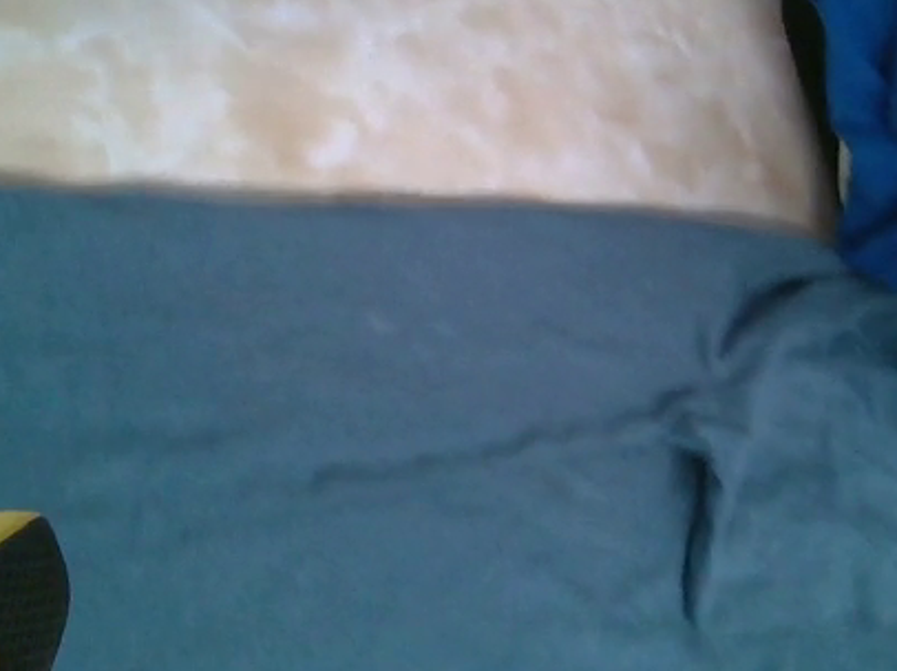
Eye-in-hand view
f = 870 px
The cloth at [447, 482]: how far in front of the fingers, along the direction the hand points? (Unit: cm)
Roughly 18.5 cm.
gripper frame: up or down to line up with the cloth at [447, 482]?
It's down.
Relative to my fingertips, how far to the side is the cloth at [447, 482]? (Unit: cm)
Estimate: 1.6 cm left.
